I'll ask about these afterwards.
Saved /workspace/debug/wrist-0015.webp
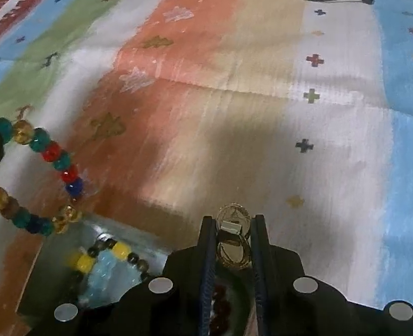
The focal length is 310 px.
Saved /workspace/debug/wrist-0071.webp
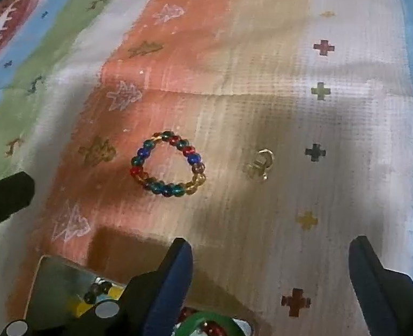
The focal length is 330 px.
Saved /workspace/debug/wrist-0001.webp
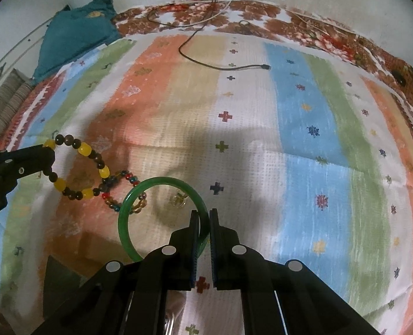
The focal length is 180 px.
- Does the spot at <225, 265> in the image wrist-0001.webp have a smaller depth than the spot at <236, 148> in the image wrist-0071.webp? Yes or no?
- Yes
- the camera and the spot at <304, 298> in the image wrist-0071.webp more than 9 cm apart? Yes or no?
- Yes
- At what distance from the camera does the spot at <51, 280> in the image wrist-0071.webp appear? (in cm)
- 19.3 cm
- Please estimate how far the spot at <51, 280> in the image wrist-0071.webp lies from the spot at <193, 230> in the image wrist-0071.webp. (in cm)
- 11.0 cm
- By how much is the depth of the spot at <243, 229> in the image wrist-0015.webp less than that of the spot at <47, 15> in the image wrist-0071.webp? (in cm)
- 35.6 cm
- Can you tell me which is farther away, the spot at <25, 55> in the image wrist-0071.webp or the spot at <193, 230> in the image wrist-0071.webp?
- The spot at <25, 55> in the image wrist-0071.webp
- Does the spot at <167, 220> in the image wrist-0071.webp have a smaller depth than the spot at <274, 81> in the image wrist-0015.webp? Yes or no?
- Yes
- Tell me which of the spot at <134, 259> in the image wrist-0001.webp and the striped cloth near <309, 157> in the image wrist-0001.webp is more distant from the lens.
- The striped cloth near <309, 157> in the image wrist-0001.webp
